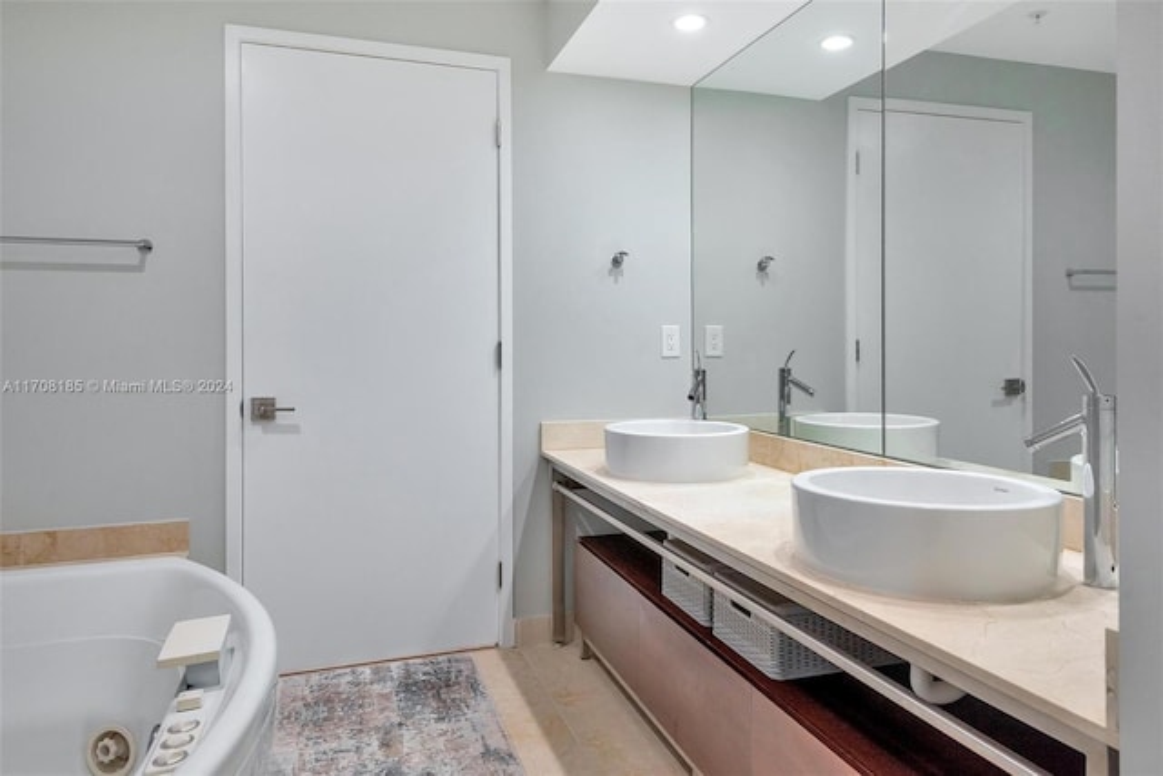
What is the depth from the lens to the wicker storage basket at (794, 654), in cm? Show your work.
Edges: (716, 569), (896, 664)
Real span parallel to the image plane ≈ 39.5 cm
Span in the image = √((896 − 716)² + (664 − 569)²) = 204 px
Focal length ≈ 740 px
Depth = focal length × real span ÷ span in the image = 740 × 39.5 ÷ 204 = 143.3 cm
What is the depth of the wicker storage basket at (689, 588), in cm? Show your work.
Edges: (669, 537), (711, 628)
Real span parallel to the image plane ≈ 24.4 cm
Span in the image = √((711 − 669)² + (628 − 537)²) = 100 px
Depth = focal length × real span ÷ span in the image = 740 × 24.4 ÷ 100 = 180.6 cm
